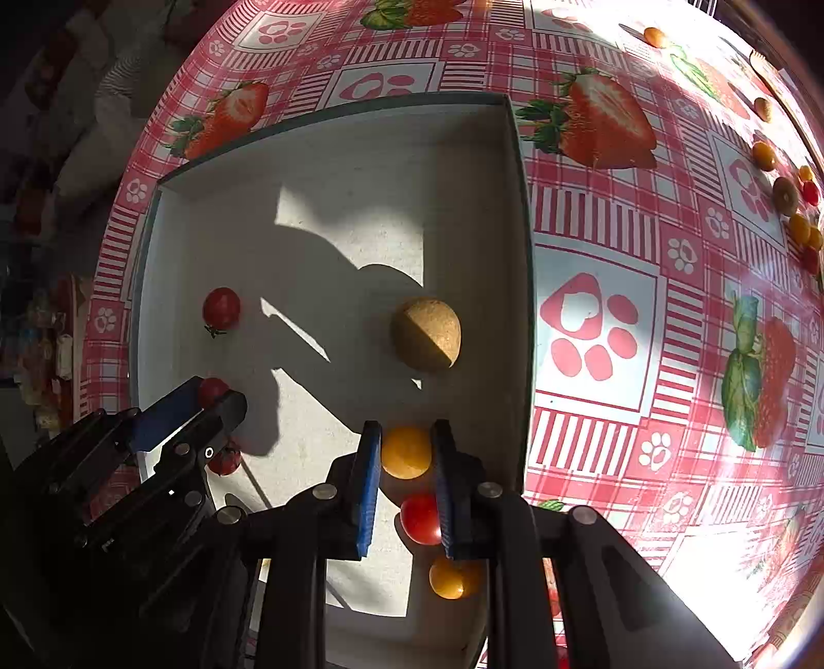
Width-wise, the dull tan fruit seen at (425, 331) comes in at 1.0 inches.
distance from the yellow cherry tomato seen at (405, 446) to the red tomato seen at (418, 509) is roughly 1.1 inches
